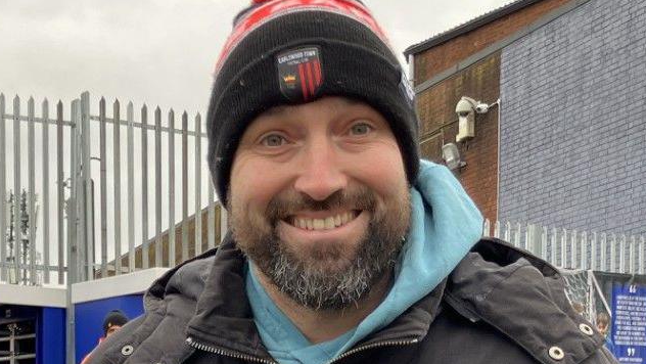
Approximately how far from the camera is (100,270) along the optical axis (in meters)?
9.88

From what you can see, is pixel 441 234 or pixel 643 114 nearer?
pixel 441 234

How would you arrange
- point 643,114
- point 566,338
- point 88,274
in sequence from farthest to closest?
point 643,114 → point 88,274 → point 566,338

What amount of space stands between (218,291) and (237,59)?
0.46 m

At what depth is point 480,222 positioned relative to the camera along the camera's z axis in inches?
78.4

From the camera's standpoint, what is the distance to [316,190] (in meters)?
1.87

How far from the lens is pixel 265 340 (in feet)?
6.55

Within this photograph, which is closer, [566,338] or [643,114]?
[566,338]

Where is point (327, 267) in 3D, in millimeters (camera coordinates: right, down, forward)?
(8, 155, 1906)

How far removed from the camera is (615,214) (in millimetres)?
14482

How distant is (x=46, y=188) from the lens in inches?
377

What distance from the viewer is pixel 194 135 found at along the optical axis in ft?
33.8

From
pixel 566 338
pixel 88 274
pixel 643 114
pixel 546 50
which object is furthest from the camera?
pixel 546 50

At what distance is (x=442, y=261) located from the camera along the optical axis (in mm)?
1886

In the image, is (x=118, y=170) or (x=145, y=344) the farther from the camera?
(x=118, y=170)

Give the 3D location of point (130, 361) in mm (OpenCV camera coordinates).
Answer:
(-373, 347, 2017)

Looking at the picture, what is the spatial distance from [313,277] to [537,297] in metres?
0.40

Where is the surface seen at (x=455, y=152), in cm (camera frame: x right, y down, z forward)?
(240, -53, 1915)

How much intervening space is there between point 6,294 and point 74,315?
2.30 feet

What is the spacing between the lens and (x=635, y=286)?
11407mm

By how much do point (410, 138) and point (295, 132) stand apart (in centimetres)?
23

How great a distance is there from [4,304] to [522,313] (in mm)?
8210

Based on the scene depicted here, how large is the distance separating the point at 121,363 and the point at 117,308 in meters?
7.44
